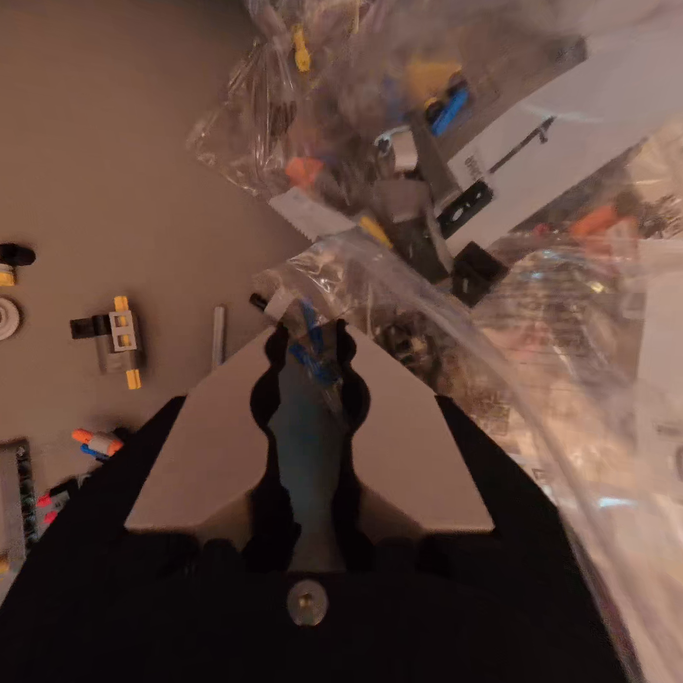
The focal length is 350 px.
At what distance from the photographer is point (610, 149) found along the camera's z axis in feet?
0.347

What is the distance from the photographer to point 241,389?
0.093 m

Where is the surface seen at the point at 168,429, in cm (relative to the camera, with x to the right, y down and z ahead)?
(-4.2, 2.1, 7.8)

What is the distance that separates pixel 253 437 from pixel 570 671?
63mm

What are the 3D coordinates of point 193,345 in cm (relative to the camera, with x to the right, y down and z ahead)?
(-6.8, 0.2, 15.2)

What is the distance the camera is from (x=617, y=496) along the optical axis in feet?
0.399

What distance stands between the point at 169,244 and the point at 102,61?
88 millimetres

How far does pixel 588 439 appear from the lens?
12.5cm

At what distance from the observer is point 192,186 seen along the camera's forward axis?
155 mm

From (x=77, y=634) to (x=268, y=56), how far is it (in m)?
0.204

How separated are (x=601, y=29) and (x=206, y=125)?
0.506ft

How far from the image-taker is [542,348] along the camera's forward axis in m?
0.130

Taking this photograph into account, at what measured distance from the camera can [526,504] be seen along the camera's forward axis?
0.069 metres

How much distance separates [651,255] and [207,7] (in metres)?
0.206

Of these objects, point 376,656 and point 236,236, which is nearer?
point 376,656

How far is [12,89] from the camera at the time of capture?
151mm

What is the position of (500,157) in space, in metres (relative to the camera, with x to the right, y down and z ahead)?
(0.050, -0.059, 0.121)

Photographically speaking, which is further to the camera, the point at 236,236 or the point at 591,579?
the point at 236,236

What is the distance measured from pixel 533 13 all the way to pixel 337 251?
132 millimetres

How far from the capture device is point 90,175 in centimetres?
15.2
